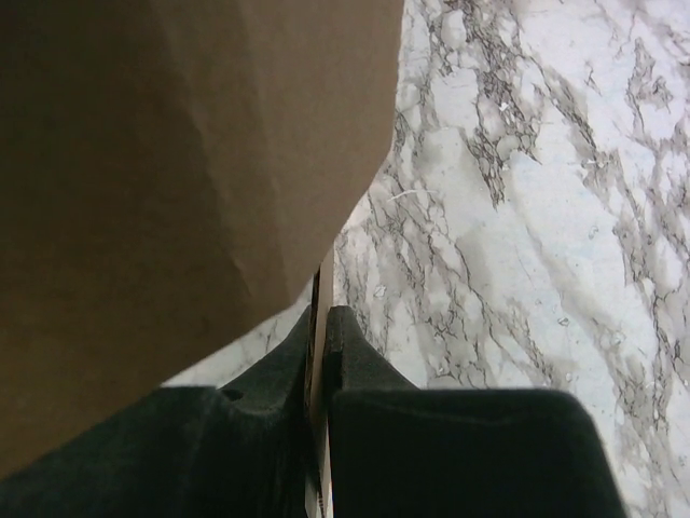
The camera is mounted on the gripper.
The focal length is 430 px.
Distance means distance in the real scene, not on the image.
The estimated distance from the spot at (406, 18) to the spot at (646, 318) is 0.319m.
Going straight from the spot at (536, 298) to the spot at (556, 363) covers 0.051m.
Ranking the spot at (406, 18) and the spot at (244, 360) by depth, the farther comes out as the spot at (406, 18).
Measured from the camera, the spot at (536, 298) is 0.328m away.
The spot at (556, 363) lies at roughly 0.320m from the camera.
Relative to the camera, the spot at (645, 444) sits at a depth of 0.312m.
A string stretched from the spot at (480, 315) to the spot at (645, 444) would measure 0.154m.
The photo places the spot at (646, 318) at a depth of 0.331m.
